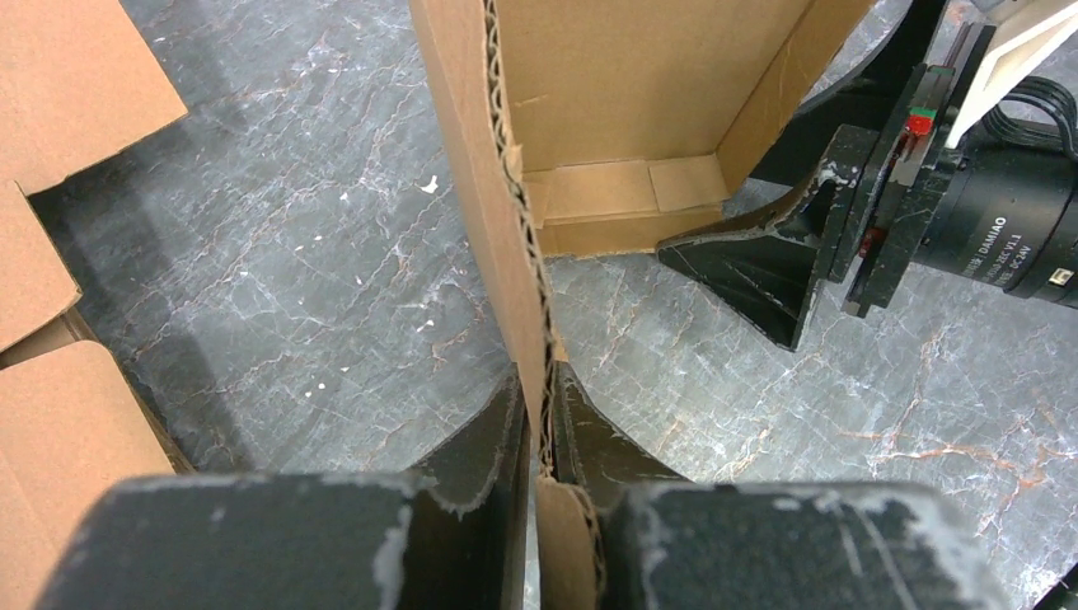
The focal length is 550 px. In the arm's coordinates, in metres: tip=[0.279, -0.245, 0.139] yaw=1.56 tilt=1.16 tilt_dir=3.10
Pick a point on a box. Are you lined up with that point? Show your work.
Box: pixel (88, 94)
Where the gripper would land if lowered straight down: (529, 415)
Offset right in the image ≈ -0.193 m
Offset up in the image ≈ 0.133 m
Image right, in the arm's axes = (cos(yaw), sin(yaw)) = (cos(1.56), sin(1.56)) = (0.011, 1.000)
Image up, in the arm's axes = (-sin(yaw), cos(yaw)) = (-1.000, 0.011)
Move = offset right · image right + offset up · image up = -0.193 · (0.011, 1.000) + 0.133 · (-1.000, 0.011) = (-0.135, -0.192) m
Goal = tip + move = (0.279, -0.245) + (-0.135, -0.192) = (0.144, -0.437) m
Length of the move = √((-0.135)² + (-0.192)²) = 0.235 m
Lined up (within 0.02 m)? 0.235 ≥ 0.02, so no
